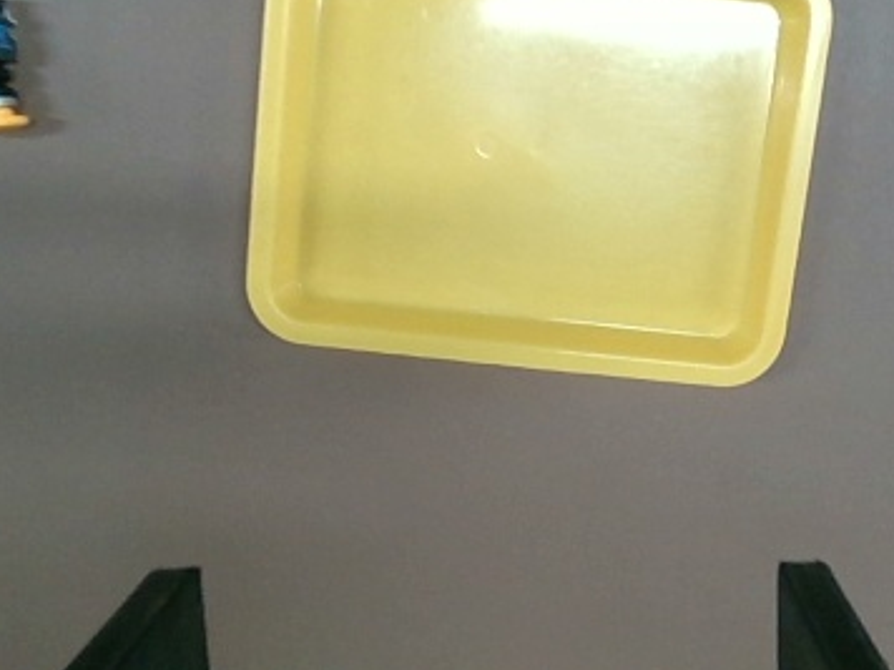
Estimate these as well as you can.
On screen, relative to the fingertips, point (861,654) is lower.
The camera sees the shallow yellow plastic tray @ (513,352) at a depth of 604 mm.
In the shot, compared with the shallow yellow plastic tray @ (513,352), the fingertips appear lower.
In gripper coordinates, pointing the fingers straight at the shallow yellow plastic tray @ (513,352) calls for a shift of 11 mm to the left and 69 mm down.
